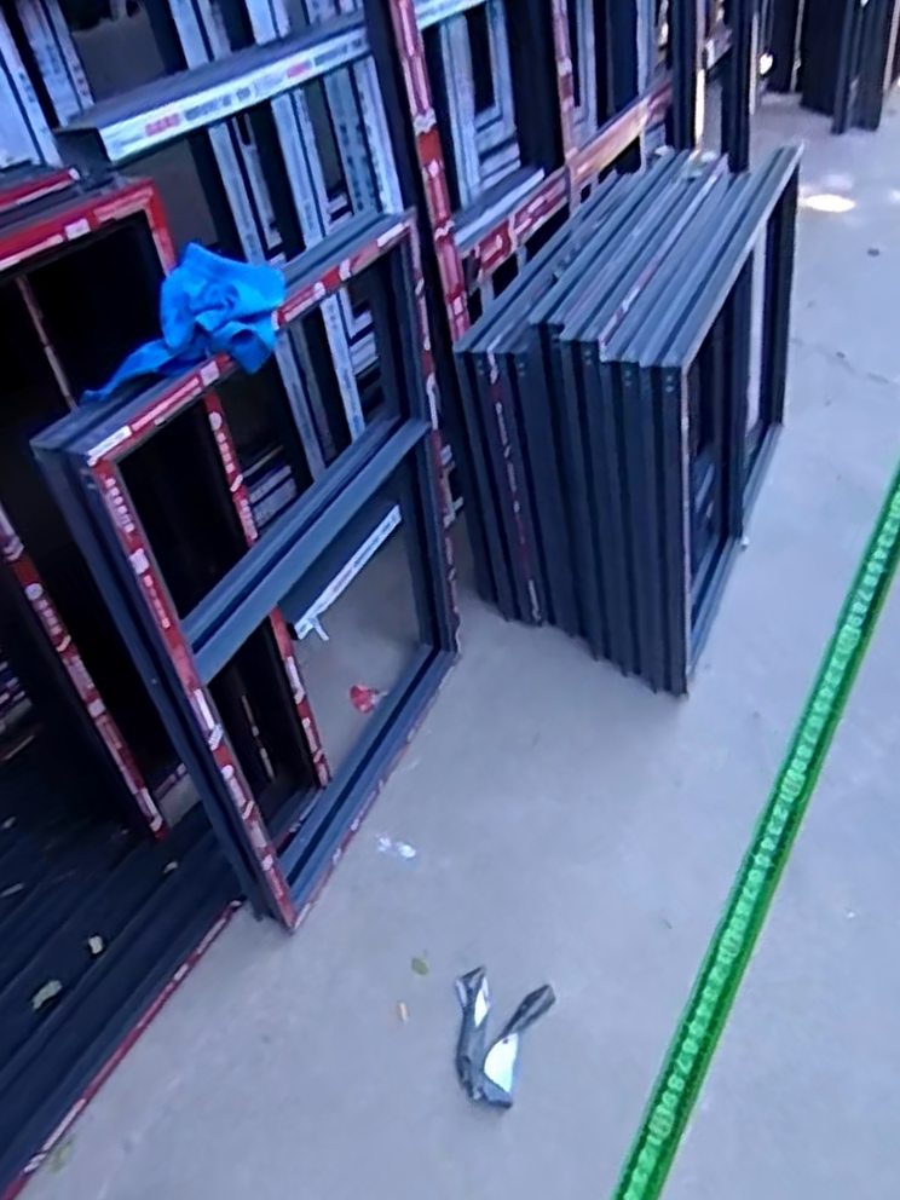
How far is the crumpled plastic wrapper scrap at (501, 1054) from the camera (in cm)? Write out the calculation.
Endpoints: (483, 967), (483, 1103)
Physical size ≈ 21.8 cm
Size in pixels = 1103 - 967 = 136 px
Focal length ≈ 850 px
Depth = focal length * physical size / size in pixels = 850 * 21.8 / 136 = 136.2 cm
